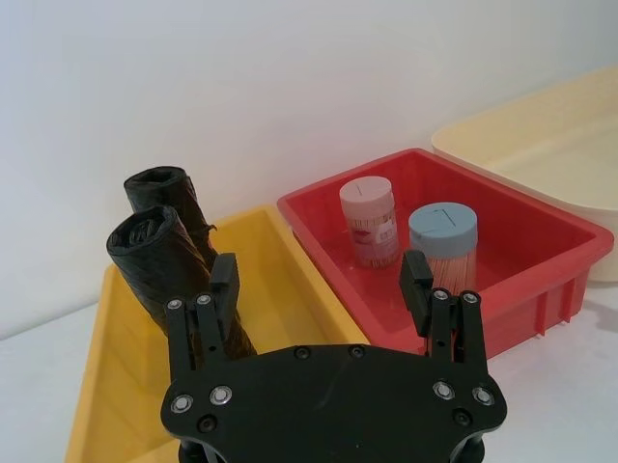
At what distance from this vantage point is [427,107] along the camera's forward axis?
535 millimetres

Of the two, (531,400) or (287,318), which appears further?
(287,318)

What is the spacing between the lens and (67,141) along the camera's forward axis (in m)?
0.399

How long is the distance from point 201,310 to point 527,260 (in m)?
0.310

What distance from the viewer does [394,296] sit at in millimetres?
379

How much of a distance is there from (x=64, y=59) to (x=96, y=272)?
248mm

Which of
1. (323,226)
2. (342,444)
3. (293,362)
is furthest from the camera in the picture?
(323,226)

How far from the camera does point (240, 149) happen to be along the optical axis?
45.7cm

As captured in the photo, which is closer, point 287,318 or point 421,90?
point 287,318

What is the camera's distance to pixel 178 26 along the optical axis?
373 millimetres

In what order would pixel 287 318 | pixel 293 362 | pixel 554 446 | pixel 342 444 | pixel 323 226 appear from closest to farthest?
pixel 342 444 → pixel 293 362 → pixel 554 446 → pixel 287 318 → pixel 323 226

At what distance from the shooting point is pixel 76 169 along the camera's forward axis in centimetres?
41.4

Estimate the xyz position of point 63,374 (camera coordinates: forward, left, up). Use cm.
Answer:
(39.6, 25.8, -15.0)

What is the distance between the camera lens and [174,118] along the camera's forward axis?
16.45 inches

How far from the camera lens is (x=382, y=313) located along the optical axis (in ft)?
1.174

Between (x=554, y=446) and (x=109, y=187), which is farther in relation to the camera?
(x=109, y=187)

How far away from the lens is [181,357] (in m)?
0.133

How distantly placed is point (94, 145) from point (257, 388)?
15.54 inches

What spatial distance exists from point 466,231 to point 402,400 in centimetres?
19.9

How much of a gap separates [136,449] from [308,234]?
22.3 cm

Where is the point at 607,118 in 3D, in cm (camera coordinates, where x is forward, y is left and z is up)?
(57.4, -45.8, 17.5)

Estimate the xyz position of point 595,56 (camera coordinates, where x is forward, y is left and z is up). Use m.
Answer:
(0.620, -0.473, 0.291)

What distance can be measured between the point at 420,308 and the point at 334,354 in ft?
0.165
